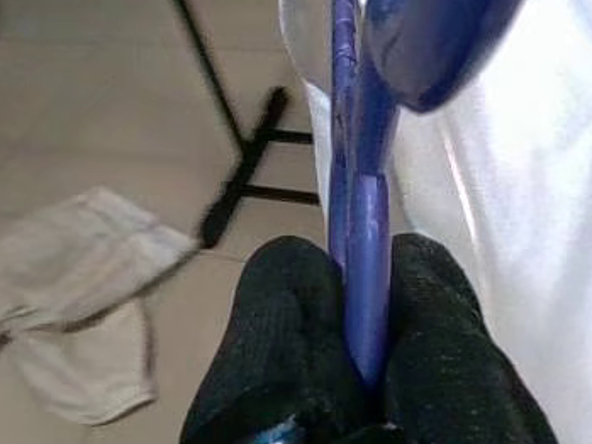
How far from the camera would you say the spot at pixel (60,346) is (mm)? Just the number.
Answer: 1072
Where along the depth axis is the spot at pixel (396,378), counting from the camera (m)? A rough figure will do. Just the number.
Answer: 0.07
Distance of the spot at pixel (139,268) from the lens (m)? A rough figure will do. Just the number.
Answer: 1.11
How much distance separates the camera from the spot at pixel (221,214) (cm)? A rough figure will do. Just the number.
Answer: 117
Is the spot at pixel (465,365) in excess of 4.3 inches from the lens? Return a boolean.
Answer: False
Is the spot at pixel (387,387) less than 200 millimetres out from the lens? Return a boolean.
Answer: True
